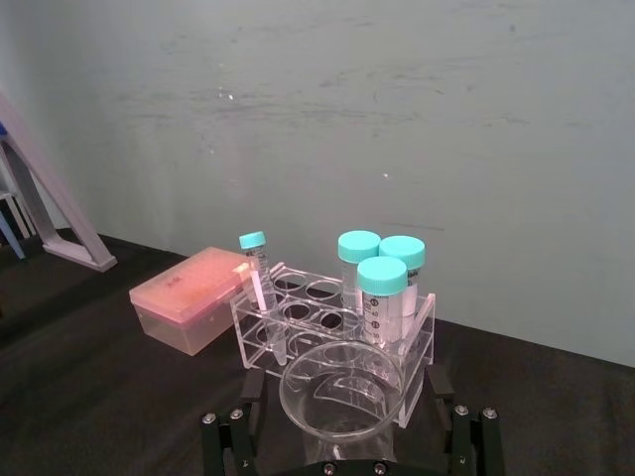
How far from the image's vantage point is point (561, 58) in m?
0.48

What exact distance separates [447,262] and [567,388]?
37.6 centimetres

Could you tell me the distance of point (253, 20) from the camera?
2.193 feet

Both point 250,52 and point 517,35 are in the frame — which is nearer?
point 517,35

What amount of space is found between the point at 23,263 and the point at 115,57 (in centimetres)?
53.4

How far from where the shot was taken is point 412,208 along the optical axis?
667mm

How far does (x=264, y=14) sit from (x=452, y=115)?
1.177ft

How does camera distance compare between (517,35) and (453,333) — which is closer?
(453,333)

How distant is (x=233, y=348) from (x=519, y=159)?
0.46m

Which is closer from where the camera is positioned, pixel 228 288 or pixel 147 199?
pixel 228 288

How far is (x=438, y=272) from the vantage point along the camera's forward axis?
2.274 feet

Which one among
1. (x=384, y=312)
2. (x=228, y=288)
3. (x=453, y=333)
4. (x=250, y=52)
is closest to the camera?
(x=384, y=312)

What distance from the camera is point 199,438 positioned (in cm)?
30.1

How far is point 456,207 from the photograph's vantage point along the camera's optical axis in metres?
0.63

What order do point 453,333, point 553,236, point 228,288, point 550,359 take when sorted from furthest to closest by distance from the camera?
point 553,236 → point 228,288 → point 453,333 → point 550,359

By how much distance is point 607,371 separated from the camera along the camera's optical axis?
0.32m

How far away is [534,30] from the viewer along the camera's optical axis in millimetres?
482

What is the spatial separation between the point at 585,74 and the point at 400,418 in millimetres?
467

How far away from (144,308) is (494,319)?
0.56 metres

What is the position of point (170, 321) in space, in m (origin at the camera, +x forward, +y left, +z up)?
(0.372, 0.140, -0.079)

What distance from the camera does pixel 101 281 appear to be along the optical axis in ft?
1.74

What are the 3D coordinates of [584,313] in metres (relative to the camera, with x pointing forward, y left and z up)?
(0.593, -0.411, -0.115)

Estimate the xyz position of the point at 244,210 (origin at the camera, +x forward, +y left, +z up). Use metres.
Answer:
(0.877, 0.162, 0.063)
